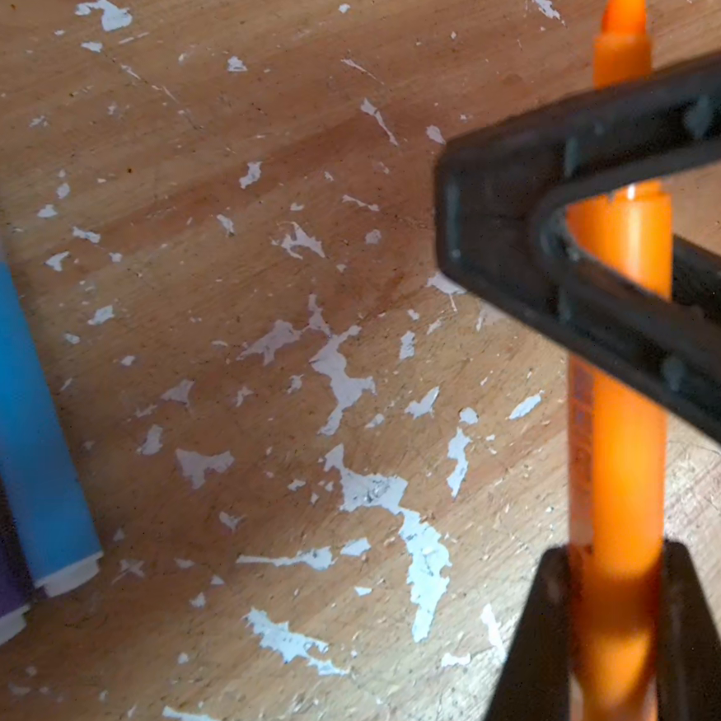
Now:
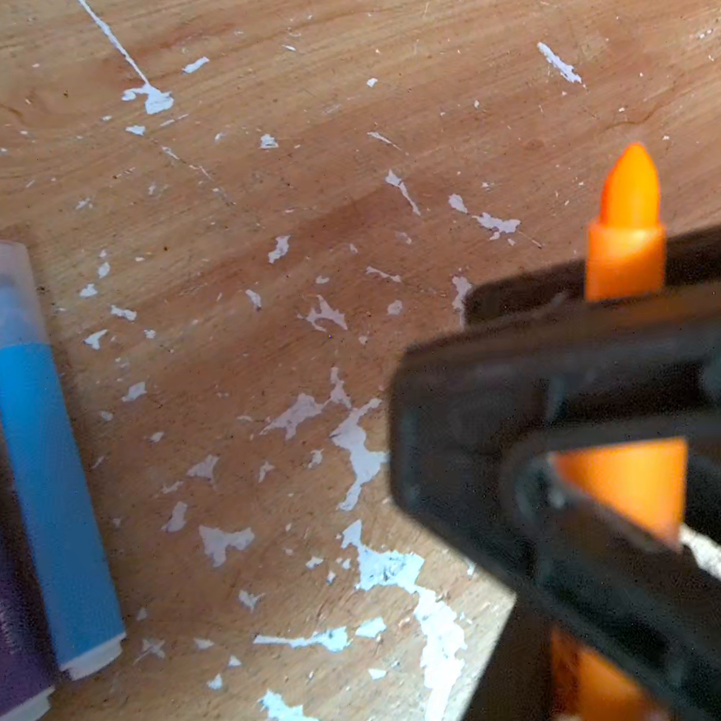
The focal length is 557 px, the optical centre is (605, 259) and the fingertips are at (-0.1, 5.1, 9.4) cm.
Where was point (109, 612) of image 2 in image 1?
[84, 532]
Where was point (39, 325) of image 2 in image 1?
out of view
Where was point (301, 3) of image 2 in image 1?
out of view
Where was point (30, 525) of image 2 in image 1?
out of view
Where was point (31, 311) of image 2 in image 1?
out of view
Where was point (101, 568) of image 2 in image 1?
[74, 489]
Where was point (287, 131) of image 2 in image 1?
[256, 54]
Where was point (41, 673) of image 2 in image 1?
[15, 591]
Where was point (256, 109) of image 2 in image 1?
[222, 30]
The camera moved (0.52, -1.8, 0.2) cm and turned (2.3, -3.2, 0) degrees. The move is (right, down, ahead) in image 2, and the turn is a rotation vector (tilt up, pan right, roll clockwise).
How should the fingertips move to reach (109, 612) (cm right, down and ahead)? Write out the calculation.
In image 1: (84, 532)
Lens distortion: small, but non-square pixels can throw off triangulation
Estimated depth ~ 17.3 cm
Right of the camera ~ -15.5 cm
Down from the camera ~ 10.3 cm
From the fingertips = (right, down, depth) - fingertips = (-15.5, 10.3, 17.3) - (-0.1, 5.1, 9.4) = (-15.4, 5.2, 7.9) cm
Would closing now pinch that exact spot? no
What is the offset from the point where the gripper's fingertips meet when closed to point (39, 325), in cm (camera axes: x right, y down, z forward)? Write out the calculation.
In image 1: out of view, so can't triangulate
Estimated depth ~ 18.8 cm
Right of the camera ~ -19.2 cm
Down from the camera ~ 2.1 cm
From the fingertips = (right, down, depth) - fingertips = (-19.2, 2.1, 18.8) - (-0.1, 5.1, 9.4) = (-19.1, -3.0, 9.4) cm
Would closing now pinch that exact spot? no
